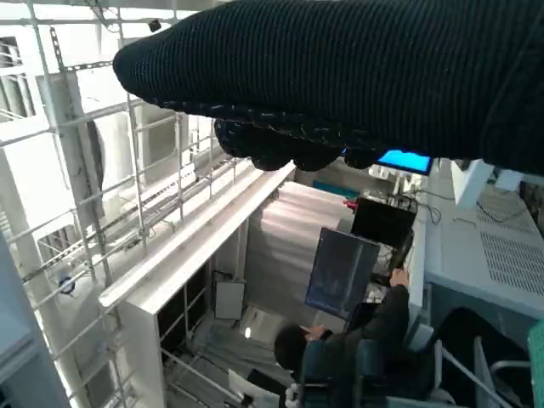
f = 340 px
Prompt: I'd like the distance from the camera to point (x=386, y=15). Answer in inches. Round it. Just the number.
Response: 2

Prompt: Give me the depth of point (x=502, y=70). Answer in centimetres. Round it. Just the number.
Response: 5

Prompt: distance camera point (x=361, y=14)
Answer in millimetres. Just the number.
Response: 61

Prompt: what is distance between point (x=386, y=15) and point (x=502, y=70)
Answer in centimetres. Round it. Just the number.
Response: 2

